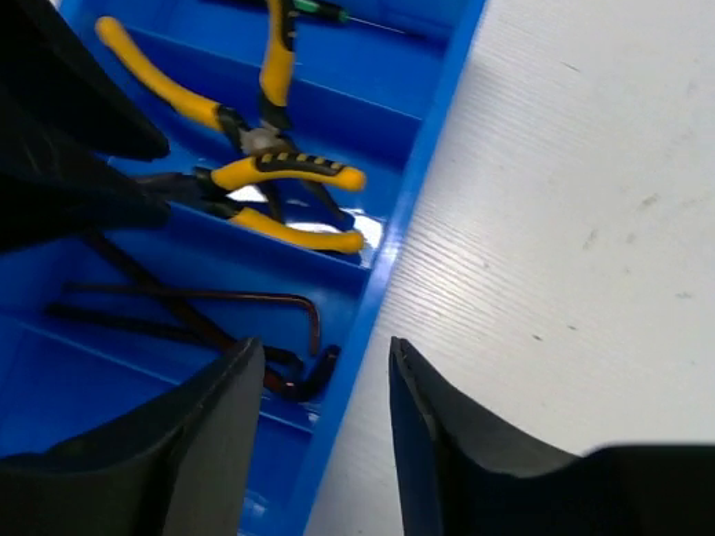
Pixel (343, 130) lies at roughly 12 in from the camera.
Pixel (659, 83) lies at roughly 14 in from the camera.
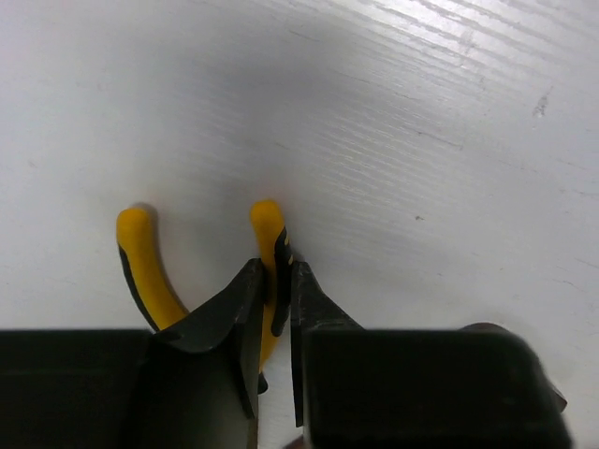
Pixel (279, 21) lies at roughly 4 in from the camera.
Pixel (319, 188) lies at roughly 5 in from the camera.
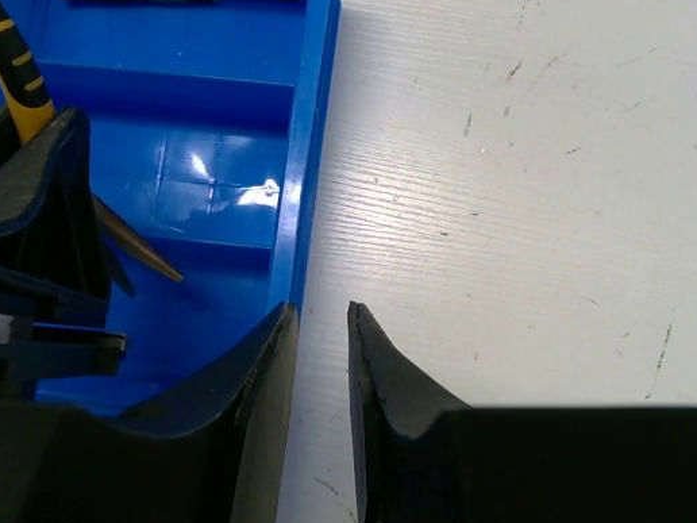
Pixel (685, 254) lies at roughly 12 in from the camera.
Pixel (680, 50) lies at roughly 13 in from the camera.
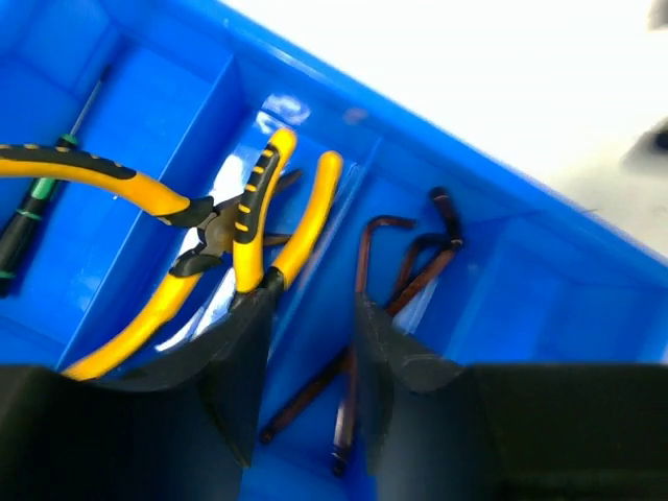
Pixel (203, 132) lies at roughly 8 in from the camera.
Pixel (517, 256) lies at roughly 11 in from the camera.
